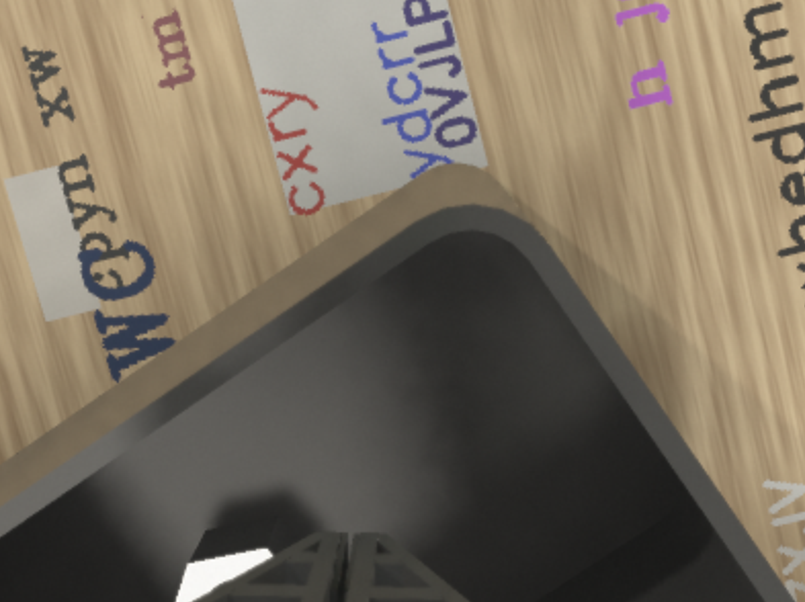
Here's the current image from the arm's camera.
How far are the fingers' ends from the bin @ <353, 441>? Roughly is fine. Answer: 10 cm
